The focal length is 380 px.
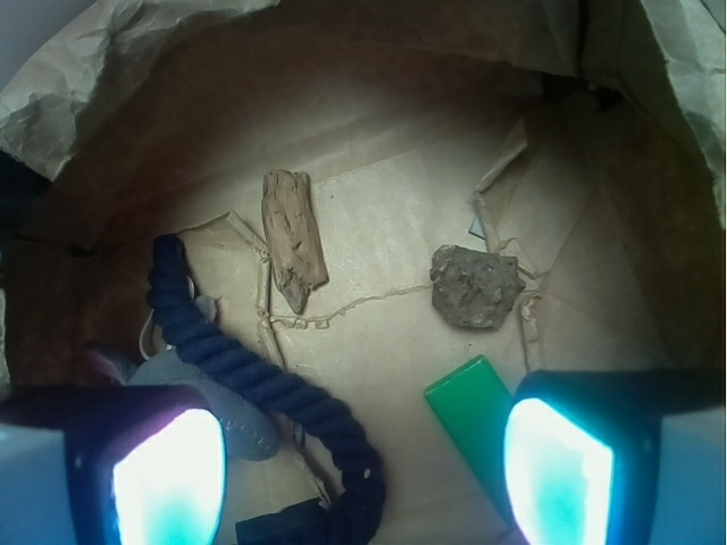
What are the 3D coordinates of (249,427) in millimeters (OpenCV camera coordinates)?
(-35, 55, 136)

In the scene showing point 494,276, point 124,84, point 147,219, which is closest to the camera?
point 124,84

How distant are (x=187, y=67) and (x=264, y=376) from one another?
0.389 ft

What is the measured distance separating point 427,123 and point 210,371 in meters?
0.14

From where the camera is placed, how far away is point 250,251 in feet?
0.59

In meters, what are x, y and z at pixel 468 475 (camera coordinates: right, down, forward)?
(0.051, 0.082, 0.152)

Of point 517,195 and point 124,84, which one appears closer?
point 124,84

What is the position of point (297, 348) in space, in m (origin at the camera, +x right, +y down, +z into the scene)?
(-0.022, 0.032, 0.171)

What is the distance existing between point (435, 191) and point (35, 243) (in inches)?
6.69

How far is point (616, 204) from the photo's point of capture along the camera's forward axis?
0.494ft

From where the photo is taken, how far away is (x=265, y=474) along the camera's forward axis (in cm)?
16.5

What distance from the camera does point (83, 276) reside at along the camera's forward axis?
7.03 inches

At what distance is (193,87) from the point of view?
0.472 feet

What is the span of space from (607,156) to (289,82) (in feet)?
0.45

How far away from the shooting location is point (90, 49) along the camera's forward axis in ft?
0.32

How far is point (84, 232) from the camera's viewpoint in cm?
16.8

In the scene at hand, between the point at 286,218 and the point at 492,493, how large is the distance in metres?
0.14

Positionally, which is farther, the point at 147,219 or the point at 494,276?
the point at 147,219

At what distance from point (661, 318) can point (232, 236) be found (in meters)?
0.19

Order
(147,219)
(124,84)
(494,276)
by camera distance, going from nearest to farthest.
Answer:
(124,84) → (494,276) → (147,219)

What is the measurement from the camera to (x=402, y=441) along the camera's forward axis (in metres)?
0.16

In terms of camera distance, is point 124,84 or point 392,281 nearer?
point 124,84

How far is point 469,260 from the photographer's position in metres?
0.14
